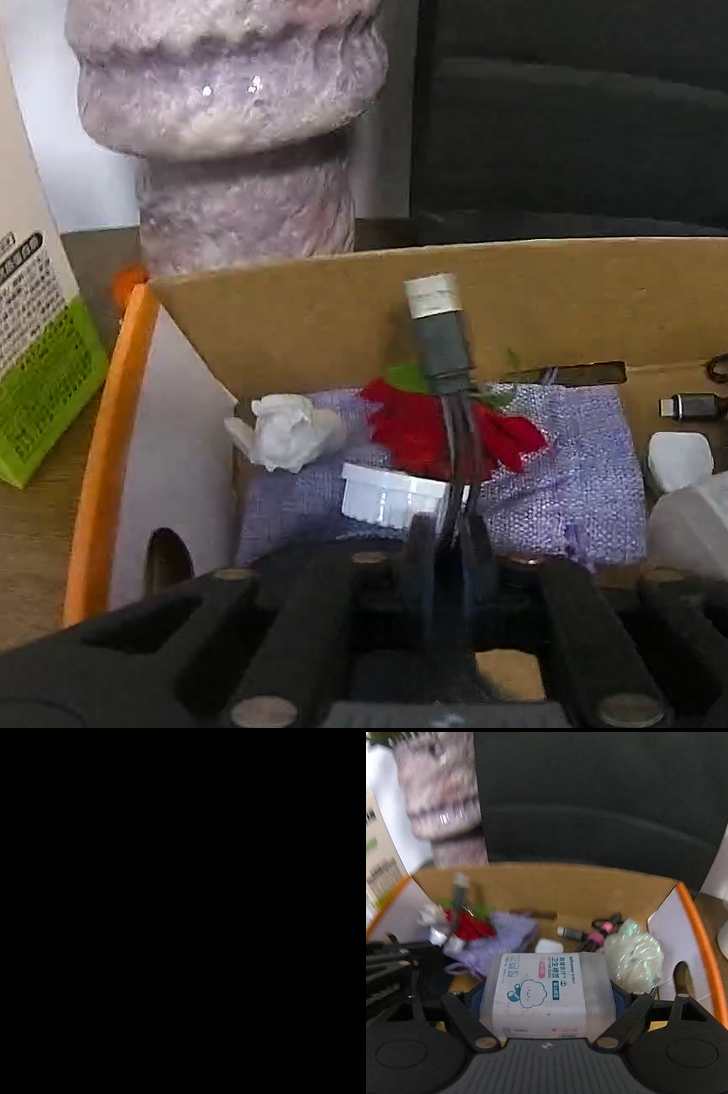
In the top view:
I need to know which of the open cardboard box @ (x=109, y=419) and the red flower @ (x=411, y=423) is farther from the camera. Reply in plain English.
Of the open cardboard box @ (x=109, y=419) and the red flower @ (x=411, y=423), the more distant from the viewpoint is the red flower.

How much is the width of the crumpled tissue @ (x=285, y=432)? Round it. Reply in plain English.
The physical width of the crumpled tissue @ (x=285, y=432) comes out to 0.03 m.

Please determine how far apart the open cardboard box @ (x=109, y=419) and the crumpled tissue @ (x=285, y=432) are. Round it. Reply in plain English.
The estimated distance from the crumpled tissue @ (x=285, y=432) to the open cardboard box @ (x=109, y=419) is 0.06 m.

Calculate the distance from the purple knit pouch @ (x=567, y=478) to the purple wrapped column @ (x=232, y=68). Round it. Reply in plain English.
In the real scene, the purple knit pouch @ (x=567, y=478) and the purple wrapped column @ (x=232, y=68) are separated by 0.17 m, point to point.

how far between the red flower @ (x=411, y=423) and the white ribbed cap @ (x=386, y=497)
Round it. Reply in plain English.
distance from the red flower @ (x=411, y=423) to the white ribbed cap @ (x=386, y=497) is roughly 0.03 m

